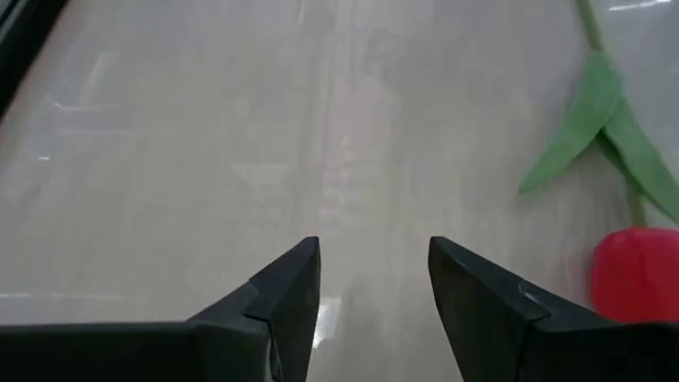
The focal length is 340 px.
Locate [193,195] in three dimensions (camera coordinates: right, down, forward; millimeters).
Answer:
(-80, 1, 184)

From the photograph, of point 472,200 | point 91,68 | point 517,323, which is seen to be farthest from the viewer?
point 91,68

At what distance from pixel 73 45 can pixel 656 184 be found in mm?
357

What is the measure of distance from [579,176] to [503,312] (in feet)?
0.431

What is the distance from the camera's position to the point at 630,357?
0.130 feet

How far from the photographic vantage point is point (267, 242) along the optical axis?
0.169m

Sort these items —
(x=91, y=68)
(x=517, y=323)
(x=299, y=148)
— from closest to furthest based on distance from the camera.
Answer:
(x=517, y=323) → (x=299, y=148) → (x=91, y=68)

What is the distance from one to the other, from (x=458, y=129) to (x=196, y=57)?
6.78 inches

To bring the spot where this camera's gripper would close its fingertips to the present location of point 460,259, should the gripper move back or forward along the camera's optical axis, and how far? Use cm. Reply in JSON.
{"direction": "back", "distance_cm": 2.3}

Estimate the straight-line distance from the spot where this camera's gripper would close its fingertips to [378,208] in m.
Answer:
0.062

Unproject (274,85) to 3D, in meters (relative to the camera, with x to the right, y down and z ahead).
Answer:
(-0.042, -0.066, 0.208)

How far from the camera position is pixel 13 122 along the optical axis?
0.219 metres

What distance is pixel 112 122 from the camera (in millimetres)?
210

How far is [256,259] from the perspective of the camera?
6.56 inches

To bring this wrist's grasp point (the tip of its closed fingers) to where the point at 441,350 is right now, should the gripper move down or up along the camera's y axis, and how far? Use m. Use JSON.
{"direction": "down", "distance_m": 0.046}

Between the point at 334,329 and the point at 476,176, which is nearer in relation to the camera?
the point at 334,329

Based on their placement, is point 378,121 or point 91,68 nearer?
point 378,121

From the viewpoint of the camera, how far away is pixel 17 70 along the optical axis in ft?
0.751

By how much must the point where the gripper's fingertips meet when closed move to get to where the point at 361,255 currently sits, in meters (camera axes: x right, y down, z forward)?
(-0.002, 0.010, 0.052)

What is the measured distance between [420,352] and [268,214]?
9.5 cm

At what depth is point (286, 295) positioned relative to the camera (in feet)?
0.224

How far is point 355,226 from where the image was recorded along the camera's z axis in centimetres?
16.8

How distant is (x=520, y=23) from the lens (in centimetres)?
20.6

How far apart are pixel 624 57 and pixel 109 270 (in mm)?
298

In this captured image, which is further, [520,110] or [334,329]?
[520,110]

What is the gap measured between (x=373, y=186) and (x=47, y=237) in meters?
0.178

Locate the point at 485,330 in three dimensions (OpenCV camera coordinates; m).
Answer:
(0.030, 0.029, 0.072)
